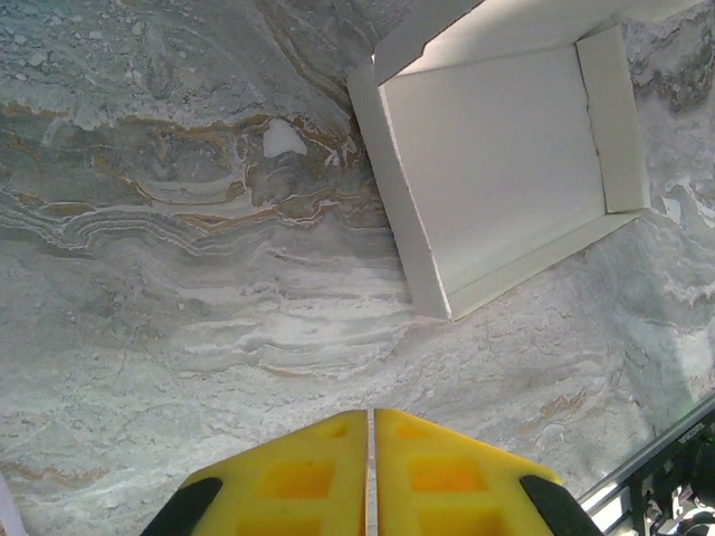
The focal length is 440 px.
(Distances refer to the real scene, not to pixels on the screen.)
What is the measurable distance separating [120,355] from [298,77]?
0.489ft

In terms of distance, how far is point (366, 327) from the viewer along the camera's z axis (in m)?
0.237

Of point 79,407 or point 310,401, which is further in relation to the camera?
point 310,401

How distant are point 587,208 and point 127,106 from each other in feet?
0.982

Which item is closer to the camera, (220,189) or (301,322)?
(220,189)

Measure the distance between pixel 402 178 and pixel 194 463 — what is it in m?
0.163

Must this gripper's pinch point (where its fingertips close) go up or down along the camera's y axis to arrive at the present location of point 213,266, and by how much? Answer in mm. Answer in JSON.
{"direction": "up", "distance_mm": 36}

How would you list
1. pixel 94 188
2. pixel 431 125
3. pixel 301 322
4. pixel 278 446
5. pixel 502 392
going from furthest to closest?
pixel 502 392, pixel 431 125, pixel 301 322, pixel 94 188, pixel 278 446

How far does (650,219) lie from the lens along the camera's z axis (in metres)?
0.371

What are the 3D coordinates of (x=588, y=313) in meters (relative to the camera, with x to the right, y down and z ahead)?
(0.173, 0.034, 0.334)

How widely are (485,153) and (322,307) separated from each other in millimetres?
143

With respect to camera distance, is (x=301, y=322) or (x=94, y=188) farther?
(x=301, y=322)

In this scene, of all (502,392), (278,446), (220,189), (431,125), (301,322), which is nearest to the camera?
(278,446)

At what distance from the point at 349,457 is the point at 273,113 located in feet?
0.577

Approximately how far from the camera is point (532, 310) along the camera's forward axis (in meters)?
0.302

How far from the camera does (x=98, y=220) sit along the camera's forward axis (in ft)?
0.568

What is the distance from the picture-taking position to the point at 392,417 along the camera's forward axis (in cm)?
8.4

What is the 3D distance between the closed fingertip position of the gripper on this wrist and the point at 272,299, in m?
0.127

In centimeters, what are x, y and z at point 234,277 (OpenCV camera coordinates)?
(-5.9, 0.4, 20.1)

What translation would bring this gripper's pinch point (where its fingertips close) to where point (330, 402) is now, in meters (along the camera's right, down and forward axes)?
(-0.018, 0.035, 0.135)

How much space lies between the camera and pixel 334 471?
6.7 cm

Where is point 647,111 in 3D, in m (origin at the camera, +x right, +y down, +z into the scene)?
(0.237, -0.131, 0.360)

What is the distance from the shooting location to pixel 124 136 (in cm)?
17.6

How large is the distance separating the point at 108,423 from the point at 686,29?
0.520m

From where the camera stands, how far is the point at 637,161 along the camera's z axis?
0.310 meters

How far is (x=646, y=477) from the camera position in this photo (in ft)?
1.239

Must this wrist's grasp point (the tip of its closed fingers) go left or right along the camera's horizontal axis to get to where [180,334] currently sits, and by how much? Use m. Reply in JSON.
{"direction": "left", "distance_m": 0.081}
